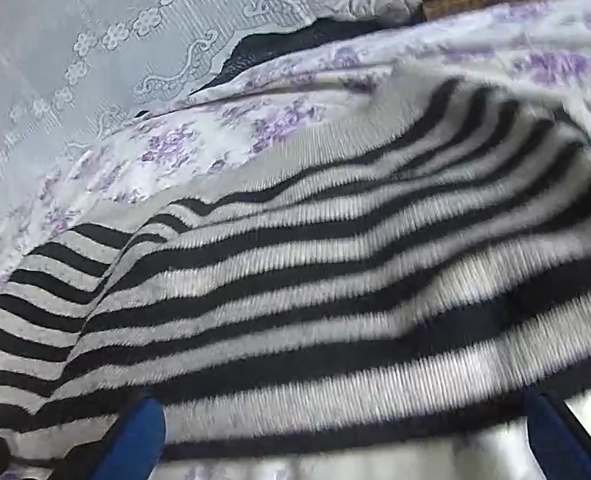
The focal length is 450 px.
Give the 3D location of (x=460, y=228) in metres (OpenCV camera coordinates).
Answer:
(0.061, -0.005, 0.159)

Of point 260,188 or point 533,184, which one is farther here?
point 260,188

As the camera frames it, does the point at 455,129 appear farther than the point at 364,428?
Yes

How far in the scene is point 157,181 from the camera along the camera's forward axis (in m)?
0.43

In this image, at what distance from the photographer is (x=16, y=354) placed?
255 millimetres

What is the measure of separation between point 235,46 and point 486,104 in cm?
50.1

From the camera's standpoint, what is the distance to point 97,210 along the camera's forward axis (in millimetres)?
428

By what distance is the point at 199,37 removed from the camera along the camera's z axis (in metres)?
0.62

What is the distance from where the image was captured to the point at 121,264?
25.8 centimetres

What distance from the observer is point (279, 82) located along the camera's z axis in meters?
0.44

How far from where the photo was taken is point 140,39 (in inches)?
24.91

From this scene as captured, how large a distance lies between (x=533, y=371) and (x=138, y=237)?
0.745ft

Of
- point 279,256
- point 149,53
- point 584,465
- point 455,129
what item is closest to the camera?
point 584,465

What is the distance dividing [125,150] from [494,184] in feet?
1.50

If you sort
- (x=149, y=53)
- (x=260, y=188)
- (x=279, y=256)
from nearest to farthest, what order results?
(x=279, y=256), (x=260, y=188), (x=149, y=53)

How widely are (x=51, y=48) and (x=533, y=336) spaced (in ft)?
2.68

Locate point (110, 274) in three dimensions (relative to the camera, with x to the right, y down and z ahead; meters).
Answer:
(-0.128, 0.022, 0.293)

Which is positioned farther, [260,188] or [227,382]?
[260,188]

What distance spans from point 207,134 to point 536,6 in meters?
0.34

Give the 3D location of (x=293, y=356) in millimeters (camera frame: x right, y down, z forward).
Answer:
(-1, 38, 143)

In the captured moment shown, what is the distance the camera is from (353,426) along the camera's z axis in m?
0.13

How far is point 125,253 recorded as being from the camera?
26.5 cm

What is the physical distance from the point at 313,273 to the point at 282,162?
137mm
